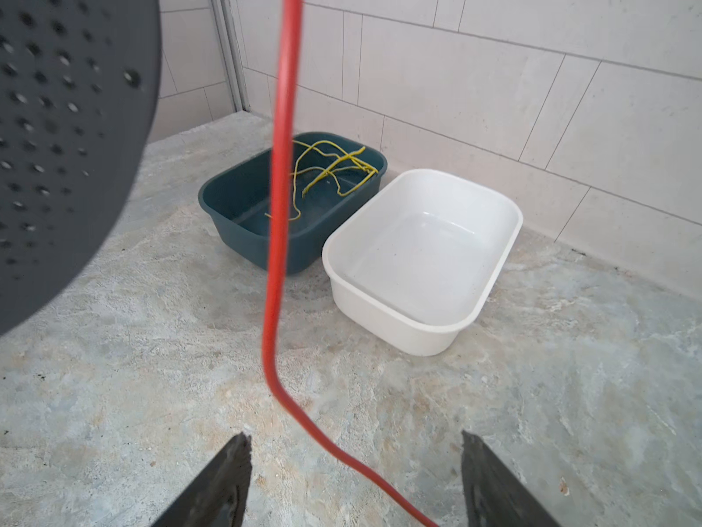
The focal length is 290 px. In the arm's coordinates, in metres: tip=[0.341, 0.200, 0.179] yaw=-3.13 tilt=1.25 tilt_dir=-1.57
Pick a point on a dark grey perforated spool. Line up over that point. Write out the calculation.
Dark grey perforated spool: pixel (54, 64)
Going straight down, the gripper lands: below the image
Error right in the image ≈ -0.065 m
Error up in the image ≈ 0.045 m
Image right, in the arm's axes = (cos(yaw), sin(yaw)) = (cos(-3.13), sin(-3.13)) = (-1.000, -0.012)
Image up, in the arm's axes = (-sin(yaw), cos(yaw)) = (0.012, -1.000)
Move = error right × image right + error up × image up = -0.065 × (-1.000, -0.012) + 0.045 × (0.012, -1.000) = (0.066, -0.044) m
Goal = tip + move = (0.341, 0.200) + (0.066, -0.044) = (0.407, 0.156) m
Length of the move = √(0.066² + (-0.044)²) = 0.079 m
Lined up before the move (within 0.02 m)? 0.079 ≥ 0.02, so no
